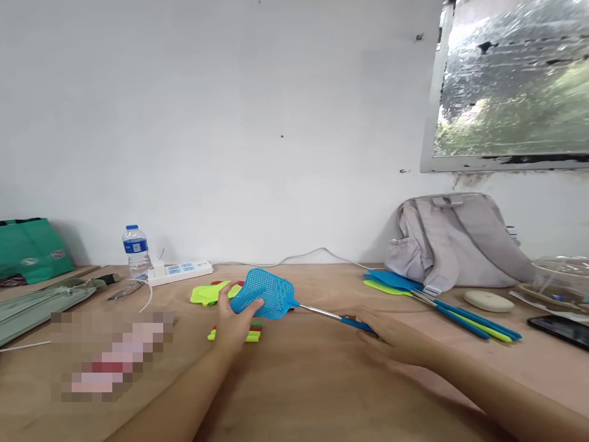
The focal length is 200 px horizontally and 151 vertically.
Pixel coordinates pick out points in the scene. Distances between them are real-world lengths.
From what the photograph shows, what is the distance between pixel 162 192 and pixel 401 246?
2.732 feet

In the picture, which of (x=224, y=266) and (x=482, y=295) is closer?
(x=482, y=295)

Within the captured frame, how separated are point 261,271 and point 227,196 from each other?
395 millimetres

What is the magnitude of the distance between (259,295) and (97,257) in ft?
2.77

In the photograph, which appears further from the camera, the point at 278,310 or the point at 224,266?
the point at 224,266

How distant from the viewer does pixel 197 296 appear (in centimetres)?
47.6

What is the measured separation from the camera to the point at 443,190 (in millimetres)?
779

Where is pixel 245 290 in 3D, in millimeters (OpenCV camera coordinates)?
(-90, 168, 348)

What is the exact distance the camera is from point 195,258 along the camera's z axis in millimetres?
716

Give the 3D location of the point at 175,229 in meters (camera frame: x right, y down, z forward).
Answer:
(-0.447, 0.041, 0.679)

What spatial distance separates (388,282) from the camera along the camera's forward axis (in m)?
0.59

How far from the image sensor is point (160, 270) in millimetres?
551

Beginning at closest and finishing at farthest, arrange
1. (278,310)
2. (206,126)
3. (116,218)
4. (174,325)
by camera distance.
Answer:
(278,310) → (174,325) → (206,126) → (116,218)

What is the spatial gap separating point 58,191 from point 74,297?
1.881 ft

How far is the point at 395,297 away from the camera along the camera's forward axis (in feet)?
1.75

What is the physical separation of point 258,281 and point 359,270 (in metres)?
0.44

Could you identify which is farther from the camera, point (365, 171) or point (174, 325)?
point (365, 171)

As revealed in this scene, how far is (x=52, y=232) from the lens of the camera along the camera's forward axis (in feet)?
1.98

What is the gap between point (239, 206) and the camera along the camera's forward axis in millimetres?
662

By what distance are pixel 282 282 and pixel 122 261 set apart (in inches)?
30.93

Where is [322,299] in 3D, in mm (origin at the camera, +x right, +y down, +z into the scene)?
(68, 264, 510)

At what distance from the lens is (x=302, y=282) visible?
0.59m

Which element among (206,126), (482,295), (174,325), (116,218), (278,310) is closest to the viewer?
(278,310)
